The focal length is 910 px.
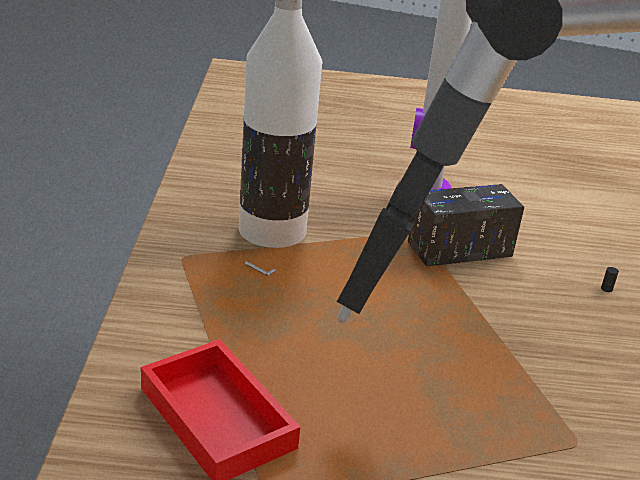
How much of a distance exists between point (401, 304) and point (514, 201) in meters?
0.209

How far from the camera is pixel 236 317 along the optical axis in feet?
3.310

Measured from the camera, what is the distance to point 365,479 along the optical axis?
32.36 inches

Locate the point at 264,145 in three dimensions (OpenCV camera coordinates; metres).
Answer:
(-0.065, -0.111, 1.065)

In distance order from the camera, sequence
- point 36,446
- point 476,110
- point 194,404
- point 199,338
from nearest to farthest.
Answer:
point 476,110, point 194,404, point 199,338, point 36,446

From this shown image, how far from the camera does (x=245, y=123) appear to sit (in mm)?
1076

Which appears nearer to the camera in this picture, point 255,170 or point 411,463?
point 411,463

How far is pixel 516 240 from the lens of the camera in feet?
3.788

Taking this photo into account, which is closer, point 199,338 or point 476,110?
point 476,110

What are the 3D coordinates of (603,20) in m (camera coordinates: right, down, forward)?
(0.217, -0.168, 0.694)

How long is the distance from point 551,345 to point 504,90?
0.754 m

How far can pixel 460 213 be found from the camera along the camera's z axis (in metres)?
1.101

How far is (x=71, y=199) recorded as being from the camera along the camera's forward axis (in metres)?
2.606

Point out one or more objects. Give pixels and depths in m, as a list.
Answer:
- box (466, 225): 1.115 m
- cap (609, 279): 1.110 m

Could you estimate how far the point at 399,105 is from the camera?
155.6 centimetres

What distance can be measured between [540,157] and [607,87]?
2511 millimetres

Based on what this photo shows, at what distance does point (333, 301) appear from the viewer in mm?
1051

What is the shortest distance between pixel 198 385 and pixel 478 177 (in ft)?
2.039
